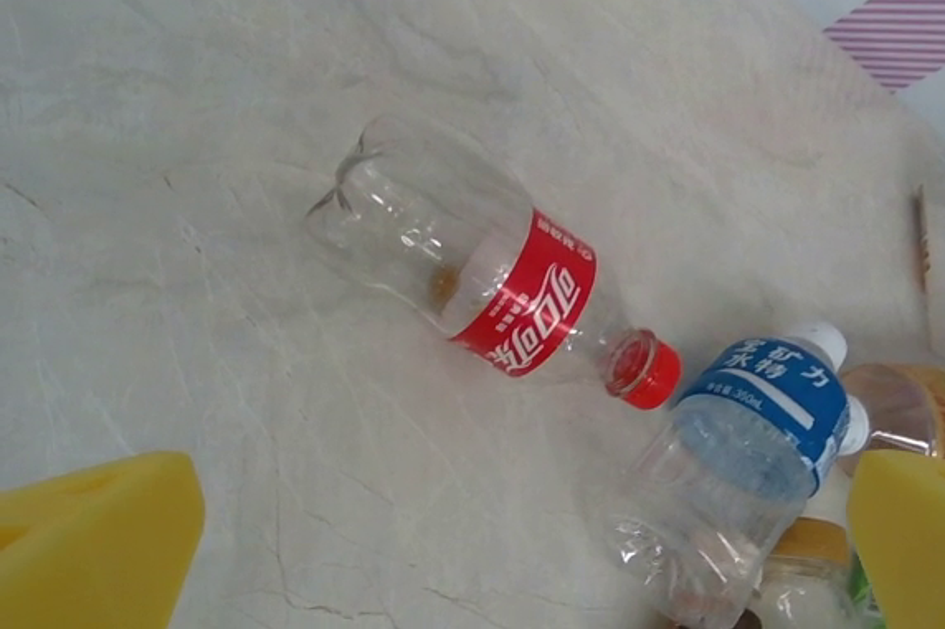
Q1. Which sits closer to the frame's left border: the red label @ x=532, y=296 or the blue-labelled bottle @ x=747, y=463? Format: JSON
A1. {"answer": "the red label"}

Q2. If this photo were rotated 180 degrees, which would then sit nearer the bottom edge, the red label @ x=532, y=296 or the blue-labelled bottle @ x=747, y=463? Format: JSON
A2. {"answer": "the red label"}

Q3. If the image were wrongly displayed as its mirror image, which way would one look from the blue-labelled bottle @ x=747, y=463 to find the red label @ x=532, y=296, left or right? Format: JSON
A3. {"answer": "right"}

